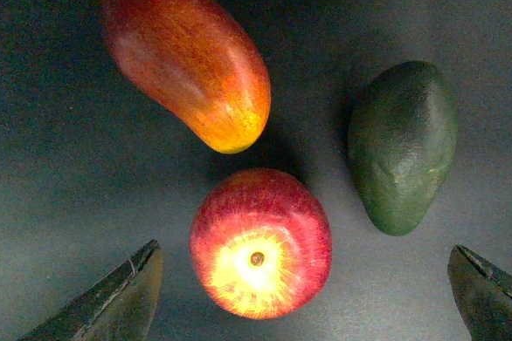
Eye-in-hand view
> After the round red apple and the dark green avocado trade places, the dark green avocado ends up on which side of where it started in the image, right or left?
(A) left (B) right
A
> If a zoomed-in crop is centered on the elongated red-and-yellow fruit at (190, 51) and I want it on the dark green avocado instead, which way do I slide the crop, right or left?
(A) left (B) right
B
